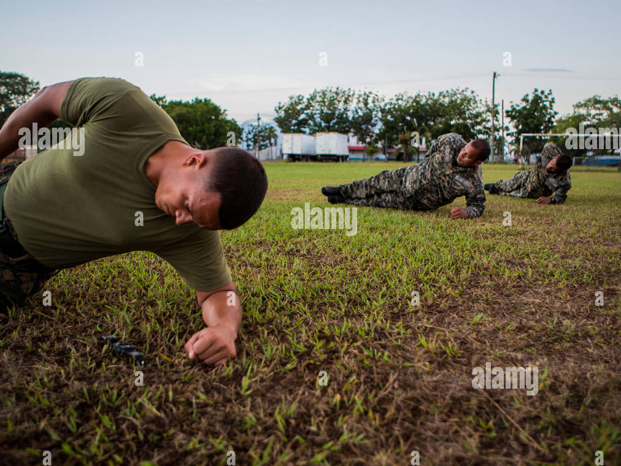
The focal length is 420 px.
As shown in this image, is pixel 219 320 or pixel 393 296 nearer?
pixel 219 320

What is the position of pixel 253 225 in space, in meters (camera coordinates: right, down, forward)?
(-0.67, -0.08, 4.97)

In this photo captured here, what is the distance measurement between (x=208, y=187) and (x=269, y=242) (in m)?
2.45

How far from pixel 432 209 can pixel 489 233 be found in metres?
1.67

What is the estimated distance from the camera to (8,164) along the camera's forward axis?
2.43 metres

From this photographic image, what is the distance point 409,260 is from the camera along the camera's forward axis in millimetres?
3432

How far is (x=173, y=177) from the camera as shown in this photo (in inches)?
72.1

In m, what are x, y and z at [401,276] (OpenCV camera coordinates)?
(0.65, 0.31, 2.99)

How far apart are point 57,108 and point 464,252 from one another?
3169mm

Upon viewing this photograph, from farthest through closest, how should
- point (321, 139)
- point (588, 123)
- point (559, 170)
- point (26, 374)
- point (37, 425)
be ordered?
point (321, 139)
point (588, 123)
point (559, 170)
point (26, 374)
point (37, 425)

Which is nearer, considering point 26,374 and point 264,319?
point 26,374

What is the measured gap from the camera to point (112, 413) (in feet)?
4.97

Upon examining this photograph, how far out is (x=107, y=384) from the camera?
5.53 ft

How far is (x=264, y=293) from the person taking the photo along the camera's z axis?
2.71 m

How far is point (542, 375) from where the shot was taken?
1.72m

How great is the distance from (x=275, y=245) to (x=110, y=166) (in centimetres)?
220

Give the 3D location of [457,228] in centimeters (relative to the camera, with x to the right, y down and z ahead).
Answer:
(170, -5, 482)

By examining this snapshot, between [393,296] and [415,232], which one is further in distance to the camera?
[415,232]

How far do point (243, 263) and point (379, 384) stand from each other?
1.97 m

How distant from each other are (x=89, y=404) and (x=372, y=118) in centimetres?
6257

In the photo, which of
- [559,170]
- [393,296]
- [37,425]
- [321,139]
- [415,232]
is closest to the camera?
[37,425]

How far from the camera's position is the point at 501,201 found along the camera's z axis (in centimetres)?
765

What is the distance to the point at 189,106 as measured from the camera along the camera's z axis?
52.0 m
